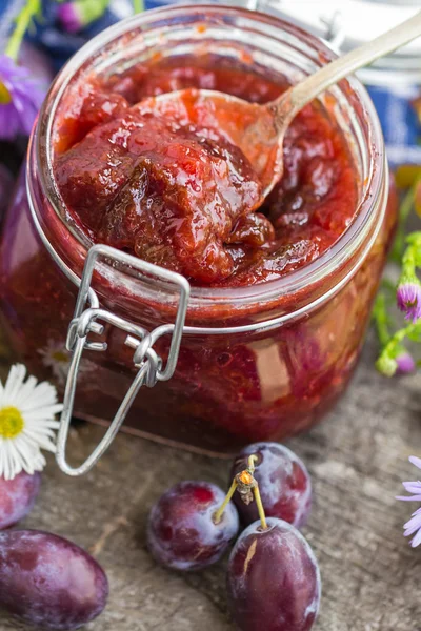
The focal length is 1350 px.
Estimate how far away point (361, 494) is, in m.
0.426
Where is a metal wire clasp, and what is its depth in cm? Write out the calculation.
Location: (134, 340)
Opposite edges: (77, 474), (144, 262)
Span in pixels = sqrt((144 - 77)**2 + (474 - 262)**2) = 222 px
Physical span ~ 5.9 cm
Distance from the camera = focal length * physical span / span in pixels = 1350 * 5.9 / 222 = 35.9 cm
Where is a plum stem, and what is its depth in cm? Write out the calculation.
Location: (257, 491)
Opposite edges: (251, 455), (264, 529)
Span in pixels = sqrt((264 - 251)**2 + (529 - 455)**2) = 75 px
Physical span ~ 2.1 cm
Distance from the camera = focal length * physical span / span in pixels = 1350 * 2.1 / 75 = 37.8 cm
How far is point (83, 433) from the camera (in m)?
0.435
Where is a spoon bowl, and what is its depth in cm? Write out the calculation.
Location: (231, 124)
Opposite edges: (148, 98), (281, 148)
Span in pixels = sqrt((281 - 148)**2 + (148 - 98)**2) = 142 px
Physical span ~ 4.2 cm
Distance from the camera = focal length * physical span / span in pixels = 1350 * 4.2 / 142 = 39.9 cm
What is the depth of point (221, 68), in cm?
42.4
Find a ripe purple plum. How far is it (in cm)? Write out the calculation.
Location: (191, 526)
Opposite edges: (157, 560), (223, 492)
Span in pixels = sqrt((223 - 157)**2 + (560 - 492)**2) = 95 px
Physical span ~ 2.7 cm
Distance from the camera = focal length * physical span / span in pixels = 1350 * 2.7 / 95 = 38.4 cm
